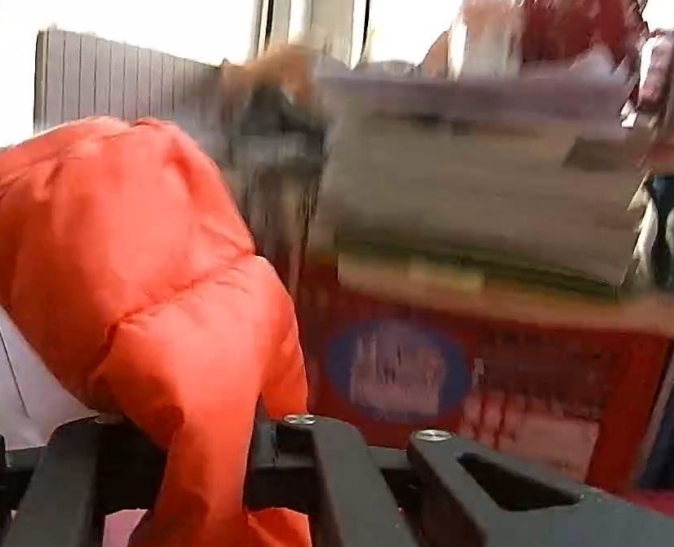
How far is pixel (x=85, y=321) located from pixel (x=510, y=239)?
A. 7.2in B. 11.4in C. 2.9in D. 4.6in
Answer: B
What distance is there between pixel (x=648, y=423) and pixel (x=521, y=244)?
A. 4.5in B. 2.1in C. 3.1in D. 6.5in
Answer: D
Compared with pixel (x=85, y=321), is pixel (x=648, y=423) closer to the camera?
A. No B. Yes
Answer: A
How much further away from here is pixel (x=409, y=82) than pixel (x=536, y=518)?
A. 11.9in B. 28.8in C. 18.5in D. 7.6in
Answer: A
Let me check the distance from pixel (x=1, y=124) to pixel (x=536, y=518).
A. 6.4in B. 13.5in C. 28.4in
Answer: B
